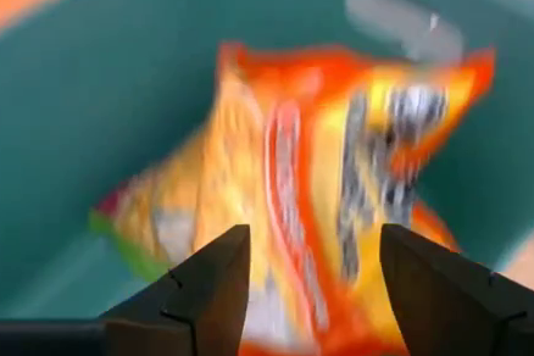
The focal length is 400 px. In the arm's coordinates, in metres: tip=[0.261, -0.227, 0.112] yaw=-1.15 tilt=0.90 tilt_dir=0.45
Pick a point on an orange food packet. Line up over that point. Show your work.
Orange food packet: pixel (324, 182)
Where the gripper would land: (310, 273)
Gap right in the image ≈ 0.006 m
Gap up in the image ≈ 0.028 m
Image right, in the arm's axes = (cos(yaw), sin(yaw)) = (cos(-1.15), sin(-1.15)) = (0.408, -0.913)
Image up, in the arm's axes = (-sin(yaw), cos(yaw)) = (0.913, 0.408)
Move = gap right × image right + gap up × image up = 0.006 × (0.408, -0.913) + 0.028 × (0.913, 0.408) = (0.028, 0.006) m
Target = tip + move = (0.261, -0.227) + (0.028, 0.006) = (0.289, -0.221) m
Distance to move = √(0.028² + 0.006²) = 0.029 m
Lined up before moving (within 0.02 m)? 0.029 ≥ 0.02, so no
